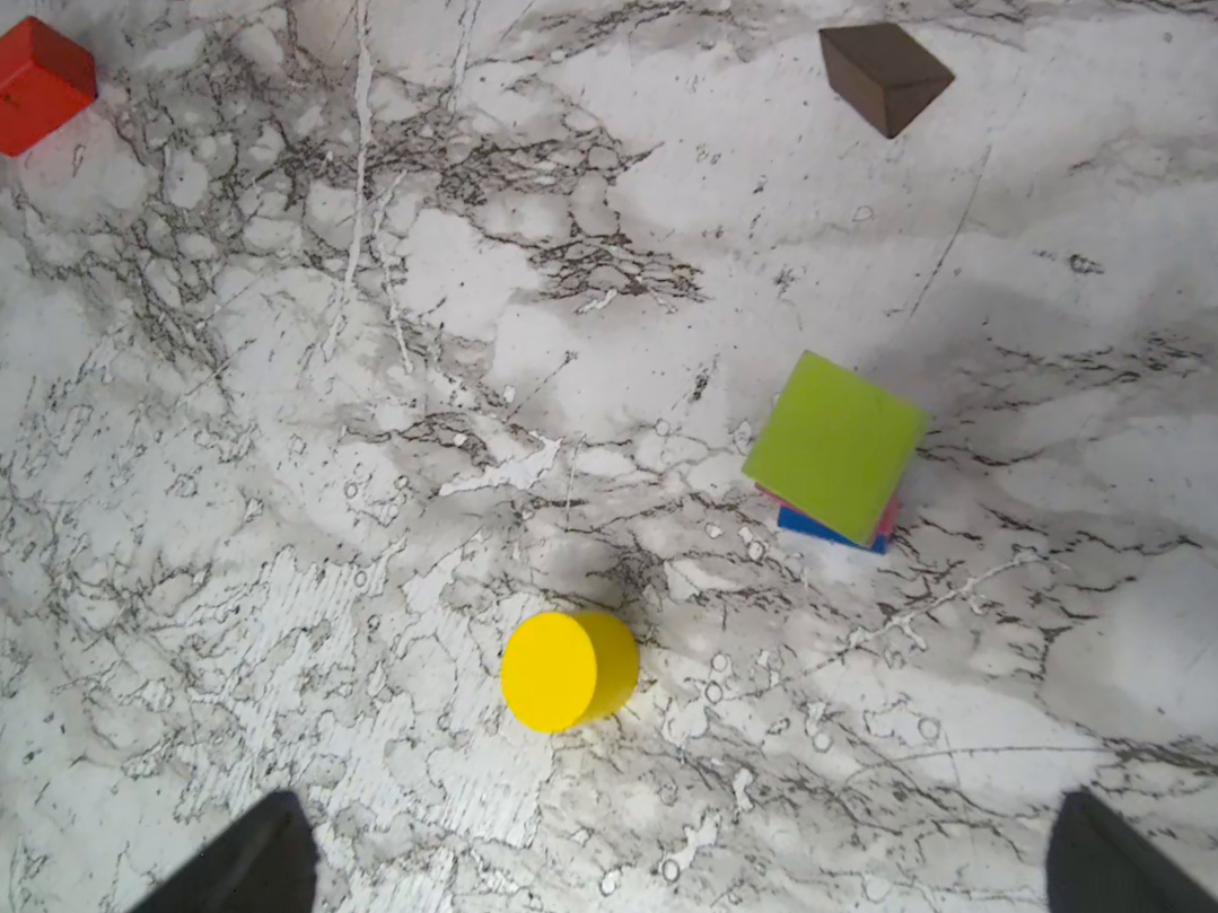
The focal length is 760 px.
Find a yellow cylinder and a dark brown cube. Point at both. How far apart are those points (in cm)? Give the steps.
Yellow cylinder: pixel (569, 669), depth: about 20.5 cm
Dark brown cube: pixel (885, 75), depth: about 21.8 cm
Difference across the image: about 18.0 cm
Depth difference = 21.8 - 20.5 = 1.3 cm
Total distance = sqrt(difference across the image^2 + depth difference^2) = sqrt(18.0^2 + 1.3^2) = 18.0 cm
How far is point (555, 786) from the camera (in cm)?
23.2
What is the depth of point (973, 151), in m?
0.230
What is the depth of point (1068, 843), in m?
0.091
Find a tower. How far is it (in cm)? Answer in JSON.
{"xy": [837, 447], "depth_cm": 16.3}
